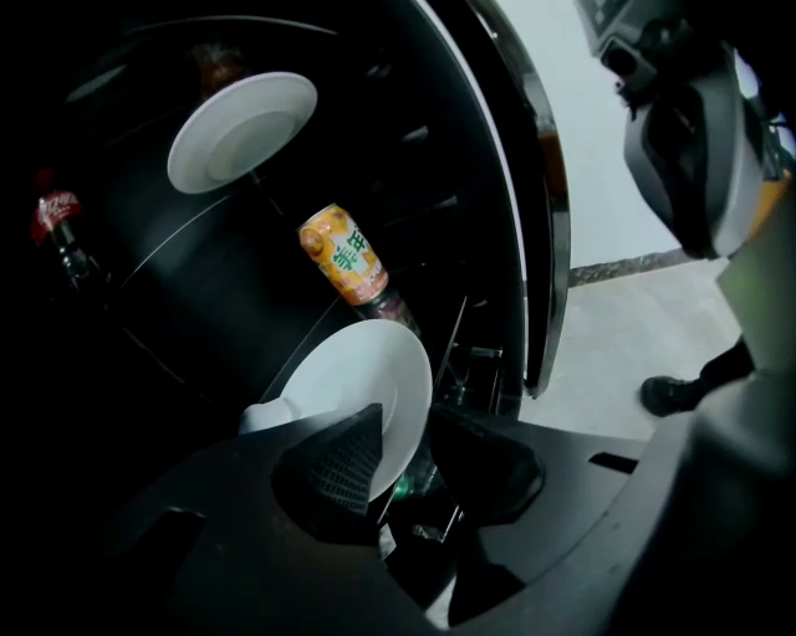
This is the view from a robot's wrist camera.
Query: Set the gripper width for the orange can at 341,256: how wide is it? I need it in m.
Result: It measures about 0.062 meters.
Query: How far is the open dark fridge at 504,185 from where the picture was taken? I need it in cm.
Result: Approximately 13.8 centimeters.
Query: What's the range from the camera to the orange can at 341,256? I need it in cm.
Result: 18.9 centimeters from the camera.
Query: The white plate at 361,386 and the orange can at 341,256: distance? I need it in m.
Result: Looks like 0.133 meters.
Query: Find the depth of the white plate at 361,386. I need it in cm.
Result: 14.0 centimeters or so.
